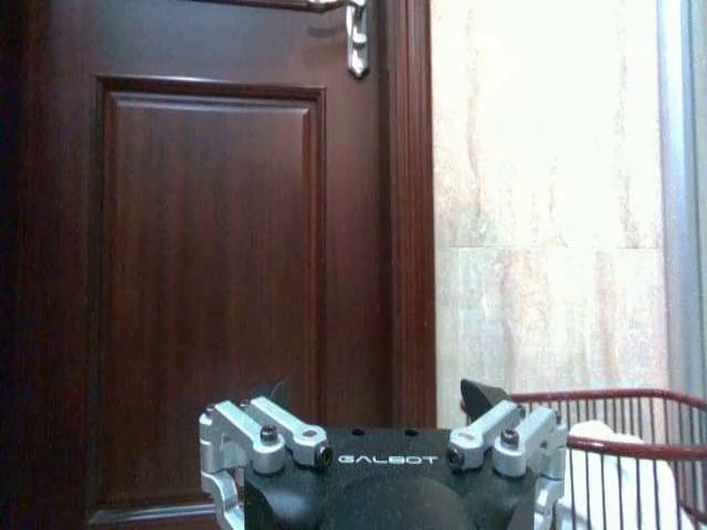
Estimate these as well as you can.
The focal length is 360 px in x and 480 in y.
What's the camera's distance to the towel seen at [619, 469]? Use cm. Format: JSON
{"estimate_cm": 42.8}
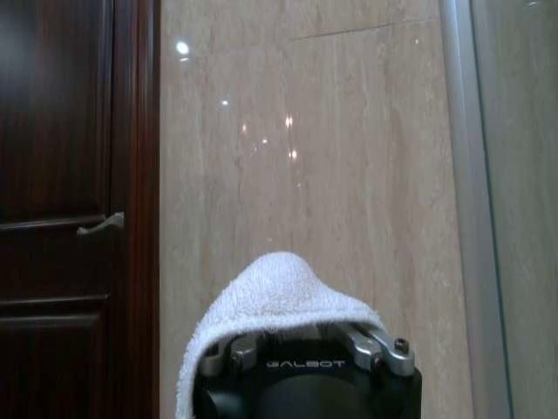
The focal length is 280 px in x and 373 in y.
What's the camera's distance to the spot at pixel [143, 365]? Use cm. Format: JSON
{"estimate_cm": 48.9}
